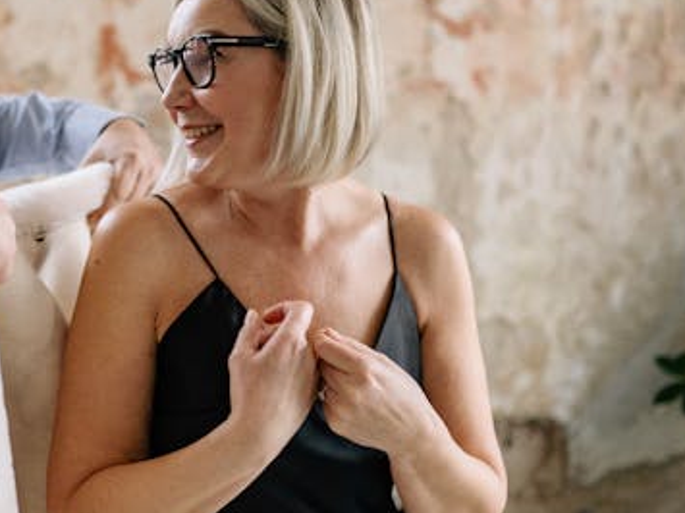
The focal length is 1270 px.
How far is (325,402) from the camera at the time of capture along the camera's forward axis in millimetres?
1462

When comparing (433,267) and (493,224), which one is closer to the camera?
(433,267)

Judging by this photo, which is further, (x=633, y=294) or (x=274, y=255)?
(x=633, y=294)

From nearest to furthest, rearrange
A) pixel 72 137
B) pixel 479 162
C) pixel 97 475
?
pixel 97 475, pixel 72 137, pixel 479 162

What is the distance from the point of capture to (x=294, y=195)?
1.61m

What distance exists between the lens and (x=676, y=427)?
3534 mm

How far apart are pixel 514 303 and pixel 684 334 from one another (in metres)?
0.53

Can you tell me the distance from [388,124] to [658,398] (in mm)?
938

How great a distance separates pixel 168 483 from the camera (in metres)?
1.40

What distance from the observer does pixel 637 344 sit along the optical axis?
3428 millimetres

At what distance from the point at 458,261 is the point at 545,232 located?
1.60m

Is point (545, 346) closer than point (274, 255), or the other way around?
point (274, 255)

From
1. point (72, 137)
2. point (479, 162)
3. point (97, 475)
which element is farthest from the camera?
point (479, 162)

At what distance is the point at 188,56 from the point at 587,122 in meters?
1.91

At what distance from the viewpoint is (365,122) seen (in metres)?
1.55

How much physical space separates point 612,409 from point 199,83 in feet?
7.30

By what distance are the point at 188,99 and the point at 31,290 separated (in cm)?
29

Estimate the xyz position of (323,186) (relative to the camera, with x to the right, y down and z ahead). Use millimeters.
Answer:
(-25, -91, 1654)

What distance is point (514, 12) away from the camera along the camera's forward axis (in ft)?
10.1

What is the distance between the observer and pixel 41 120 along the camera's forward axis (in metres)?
2.06

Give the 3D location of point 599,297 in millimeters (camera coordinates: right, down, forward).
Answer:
(655, 106, 3352)

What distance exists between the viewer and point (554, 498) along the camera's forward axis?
3.39 meters

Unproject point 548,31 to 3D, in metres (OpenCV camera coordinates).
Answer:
(0.49, -0.54, 3.12)
